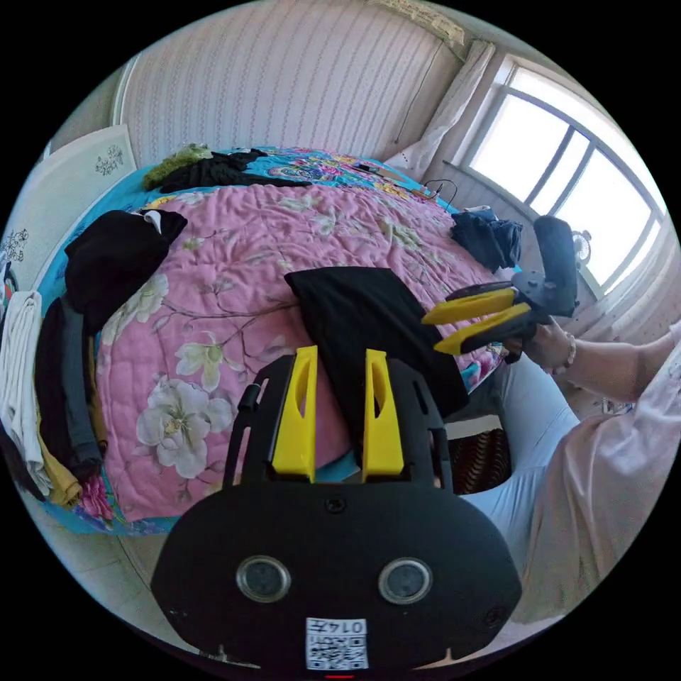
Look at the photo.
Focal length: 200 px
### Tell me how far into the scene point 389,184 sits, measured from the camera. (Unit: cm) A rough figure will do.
136 cm

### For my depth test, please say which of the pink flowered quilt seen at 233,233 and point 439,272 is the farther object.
point 439,272

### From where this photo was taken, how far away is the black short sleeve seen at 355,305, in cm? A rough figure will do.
46 cm

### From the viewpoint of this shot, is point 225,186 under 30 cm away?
no

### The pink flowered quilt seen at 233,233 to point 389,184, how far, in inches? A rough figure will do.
61 in

